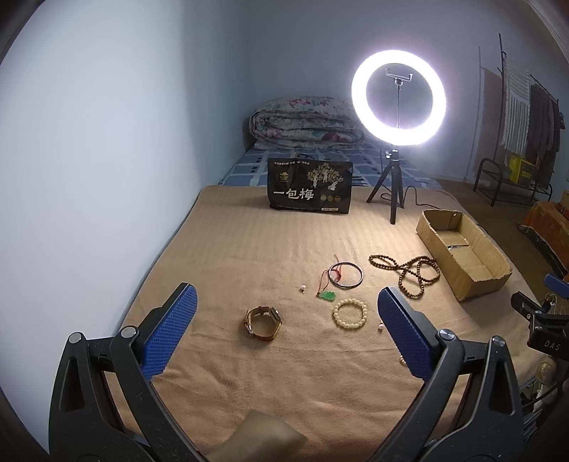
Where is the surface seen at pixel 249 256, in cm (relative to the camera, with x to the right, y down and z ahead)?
(-7.8, 6.8, 46.5)

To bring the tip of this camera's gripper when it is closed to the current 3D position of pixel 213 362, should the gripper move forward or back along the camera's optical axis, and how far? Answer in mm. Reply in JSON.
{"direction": "forward", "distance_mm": 136}

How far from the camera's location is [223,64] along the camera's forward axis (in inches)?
30.38

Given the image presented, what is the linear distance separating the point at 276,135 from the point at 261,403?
4.129 ft

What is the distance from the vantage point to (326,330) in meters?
0.313

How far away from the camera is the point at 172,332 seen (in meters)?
0.079

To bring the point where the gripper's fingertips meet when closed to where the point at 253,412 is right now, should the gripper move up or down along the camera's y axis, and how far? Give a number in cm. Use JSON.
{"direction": "down", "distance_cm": 20.9}

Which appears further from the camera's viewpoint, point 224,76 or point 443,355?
point 224,76

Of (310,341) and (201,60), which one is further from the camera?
(201,60)

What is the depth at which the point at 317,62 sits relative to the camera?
4.188 ft

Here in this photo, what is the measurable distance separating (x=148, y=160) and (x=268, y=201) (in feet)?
1.234

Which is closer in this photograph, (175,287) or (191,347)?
(191,347)

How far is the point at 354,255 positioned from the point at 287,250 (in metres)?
0.147

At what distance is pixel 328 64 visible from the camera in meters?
1.287

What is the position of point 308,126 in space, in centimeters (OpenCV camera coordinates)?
(13.8, -58.1, 120.3)

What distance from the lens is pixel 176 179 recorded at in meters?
0.559

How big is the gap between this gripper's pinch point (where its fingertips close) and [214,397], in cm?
24.1

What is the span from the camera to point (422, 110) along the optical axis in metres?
0.430

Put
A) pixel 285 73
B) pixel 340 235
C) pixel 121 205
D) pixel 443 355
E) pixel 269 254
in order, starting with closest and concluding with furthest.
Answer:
1. pixel 443 355
2. pixel 121 205
3. pixel 269 254
4. pixel 340 235
5. pixel 285 73

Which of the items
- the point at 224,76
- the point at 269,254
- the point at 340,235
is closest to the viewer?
the point at 269,254

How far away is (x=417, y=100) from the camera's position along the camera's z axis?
42.2cm

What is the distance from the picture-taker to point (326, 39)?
1170mm

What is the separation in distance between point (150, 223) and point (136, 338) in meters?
0.464

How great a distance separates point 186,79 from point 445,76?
206.4 centimetres

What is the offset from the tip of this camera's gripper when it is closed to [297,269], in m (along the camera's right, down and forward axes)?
(0.025, 0.055, 0.299)

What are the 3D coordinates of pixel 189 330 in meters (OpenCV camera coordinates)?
(-0.160, 0.176, 0.310)

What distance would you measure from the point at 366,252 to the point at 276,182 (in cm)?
30.8
